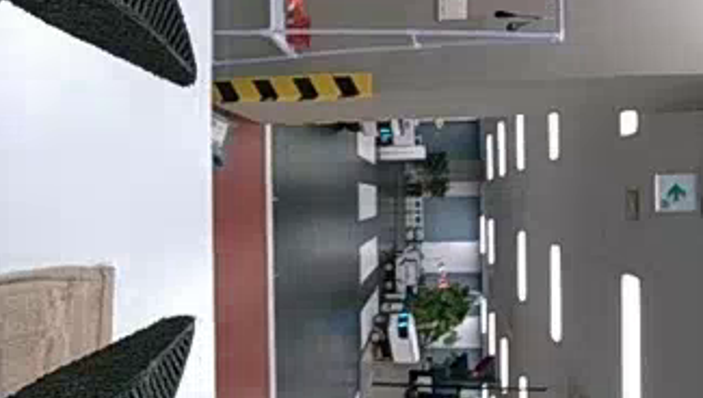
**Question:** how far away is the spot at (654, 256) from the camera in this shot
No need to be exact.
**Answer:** The camera is separated from the spot at (654, 256) by 131 inches.

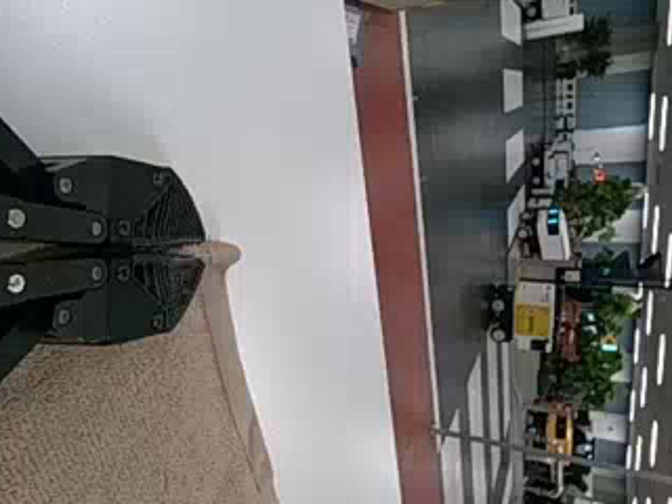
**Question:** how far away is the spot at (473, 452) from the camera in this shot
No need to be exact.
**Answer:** The camera is separated from the spot at (473, 452) by 180 inches.

